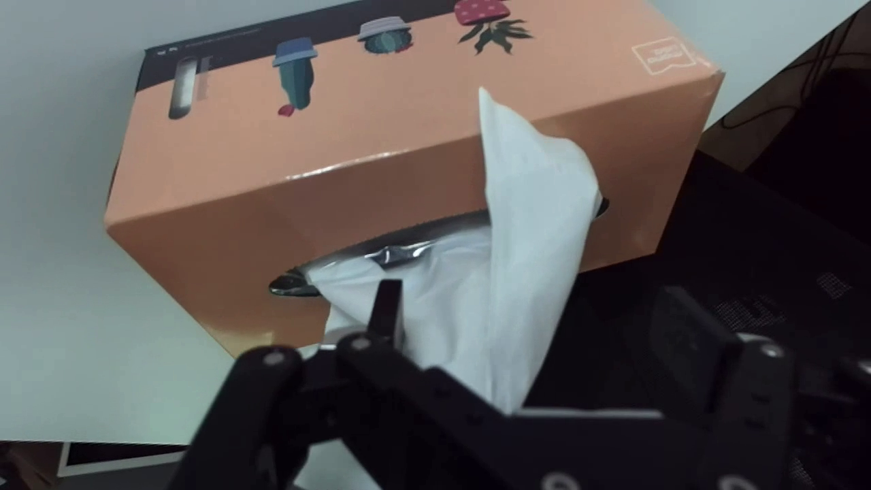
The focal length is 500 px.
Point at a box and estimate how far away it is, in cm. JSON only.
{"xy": [301, 150], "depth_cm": 18.7}
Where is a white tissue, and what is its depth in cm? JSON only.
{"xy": [515, 266], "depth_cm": 16.0}
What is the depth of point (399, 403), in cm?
9.1
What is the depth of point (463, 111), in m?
0.19
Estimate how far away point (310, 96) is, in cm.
20.5
